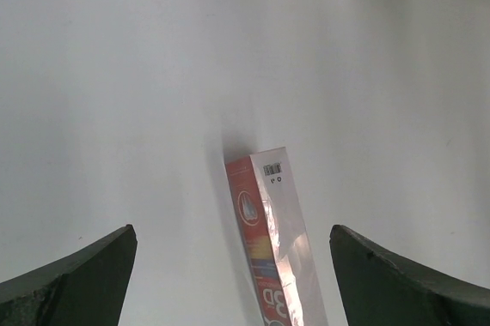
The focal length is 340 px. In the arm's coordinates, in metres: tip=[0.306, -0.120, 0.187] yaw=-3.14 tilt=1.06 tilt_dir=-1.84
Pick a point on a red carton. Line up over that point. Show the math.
Red carton: at (264, 195)
Going straight down, the gripper lands at: (152, 234)
Gap right in the picture ~ 0.089 m
Gap up in the picture ~ 0.034 m
Picture right, in the arm's axes = (cos(yaw), sin(yaw)) = (cos(-3.14), sin(-3.14)) = (-1.000, -0.002)
Picture up, in the arm's axes = (-sin(yaw), cos(yaw)) = (0.002, -1.000)
Move = gap right * picture right + gap up * picture up = 0.089 * (-1.000, -0.002) + 0.034 * (0.002, -1.000) = (-0.089, -0.034) m
New position = tip + move = (0.306, -0.120) + (-0.089, -0.034) = (0.217, -0.154) m
Distance to move = sqrt((-0.089)**2 + (-0.034)**2) = 0.095 m
Lined up before the move (within 0.02 m)? 0.095 >= 0.02, so no
